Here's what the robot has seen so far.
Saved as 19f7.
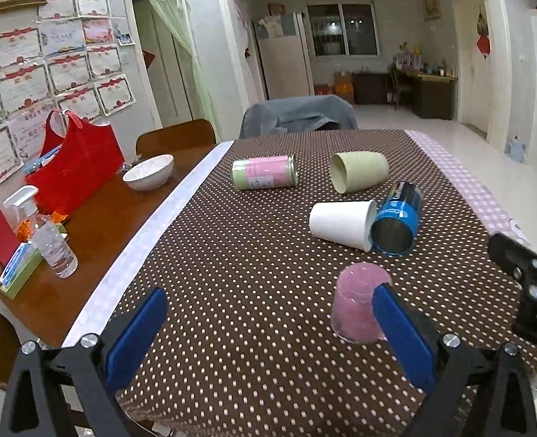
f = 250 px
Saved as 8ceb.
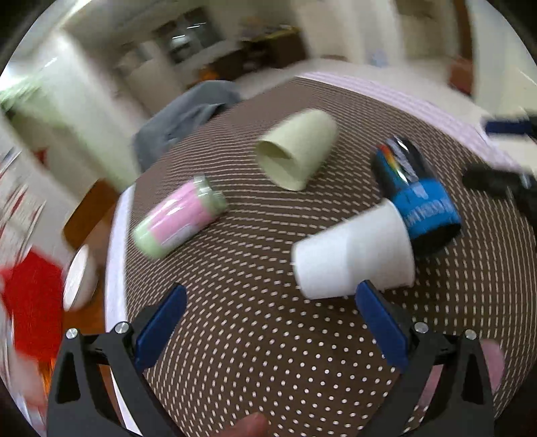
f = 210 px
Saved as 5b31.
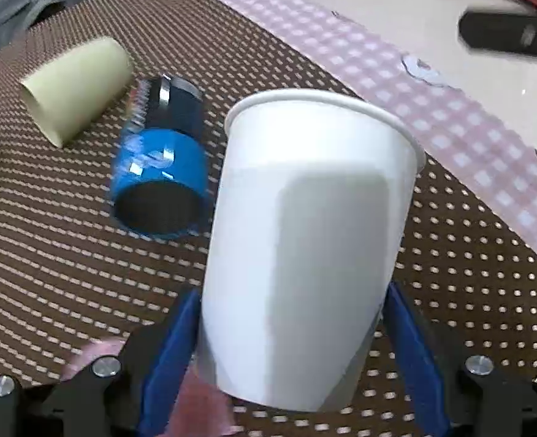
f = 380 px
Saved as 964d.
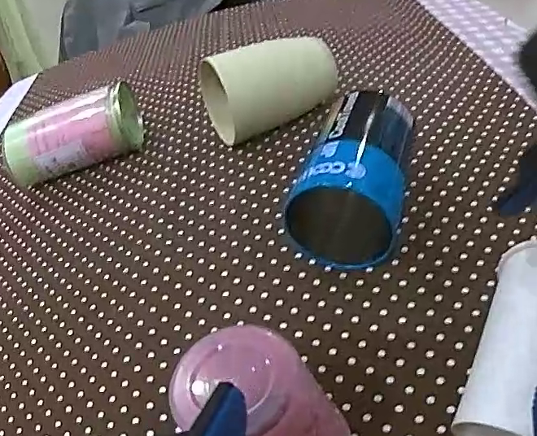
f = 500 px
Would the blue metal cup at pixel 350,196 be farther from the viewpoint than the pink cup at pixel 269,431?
Yes
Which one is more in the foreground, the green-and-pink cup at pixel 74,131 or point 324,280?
point 324,280
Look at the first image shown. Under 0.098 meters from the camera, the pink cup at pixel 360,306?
No
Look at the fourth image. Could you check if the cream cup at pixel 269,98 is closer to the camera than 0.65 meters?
Yes
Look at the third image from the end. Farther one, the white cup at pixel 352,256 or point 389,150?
Point 389,150 is more distant.
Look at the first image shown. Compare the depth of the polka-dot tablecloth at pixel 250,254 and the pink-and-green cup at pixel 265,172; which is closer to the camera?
the polka-dot tablecloth
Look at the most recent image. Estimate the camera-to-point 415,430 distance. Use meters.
Approximately 0.21 meters.
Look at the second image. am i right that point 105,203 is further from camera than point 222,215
Yes
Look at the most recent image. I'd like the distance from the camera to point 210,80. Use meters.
It's about 0.43 meters away.
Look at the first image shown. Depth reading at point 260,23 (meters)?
2.88 meters or so.
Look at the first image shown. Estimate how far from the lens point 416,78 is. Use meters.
Approximately 2.99 meters.
